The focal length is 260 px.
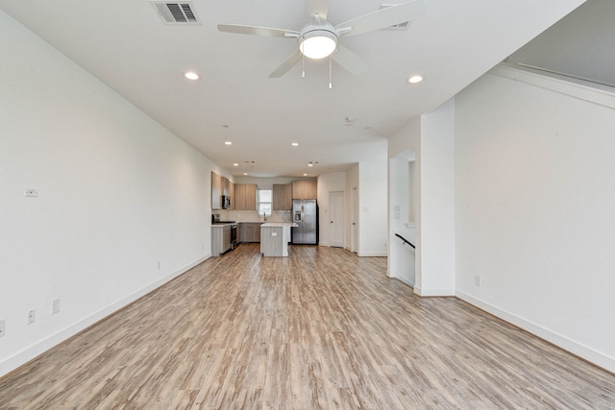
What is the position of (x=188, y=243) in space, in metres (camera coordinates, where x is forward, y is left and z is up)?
(5.54, 2.56, -0.83)

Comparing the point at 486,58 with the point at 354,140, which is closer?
the point at 486,58

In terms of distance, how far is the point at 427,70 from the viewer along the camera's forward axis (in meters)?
2.65

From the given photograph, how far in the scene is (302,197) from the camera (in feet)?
33.9

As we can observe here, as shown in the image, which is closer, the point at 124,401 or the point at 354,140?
the point at 124,401

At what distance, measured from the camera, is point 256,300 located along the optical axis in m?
3.73

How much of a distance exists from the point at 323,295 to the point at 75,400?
2899 millimetres

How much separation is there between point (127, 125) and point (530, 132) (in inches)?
193

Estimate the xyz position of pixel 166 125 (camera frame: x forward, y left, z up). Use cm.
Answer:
(436, 239, 136)

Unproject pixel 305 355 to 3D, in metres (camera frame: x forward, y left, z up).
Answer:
(2.27, 0.02, -1.34)

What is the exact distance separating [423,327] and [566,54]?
420 cm

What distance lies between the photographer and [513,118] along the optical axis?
2977mm

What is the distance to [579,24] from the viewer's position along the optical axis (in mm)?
3355

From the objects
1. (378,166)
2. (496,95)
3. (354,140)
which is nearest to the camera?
(496,95)

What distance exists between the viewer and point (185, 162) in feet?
17.7

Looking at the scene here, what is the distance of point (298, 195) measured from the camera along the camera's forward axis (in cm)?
1032

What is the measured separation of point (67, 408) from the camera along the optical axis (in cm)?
163

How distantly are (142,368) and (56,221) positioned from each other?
5.18 ft

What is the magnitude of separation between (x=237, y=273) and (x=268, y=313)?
233cm

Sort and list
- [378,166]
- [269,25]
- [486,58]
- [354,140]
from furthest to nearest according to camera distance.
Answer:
[378,166], [354,140], [486,58], [269,25]

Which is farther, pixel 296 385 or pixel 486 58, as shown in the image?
pixel 486 58

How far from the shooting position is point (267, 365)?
212cm

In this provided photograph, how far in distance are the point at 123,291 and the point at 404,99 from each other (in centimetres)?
444
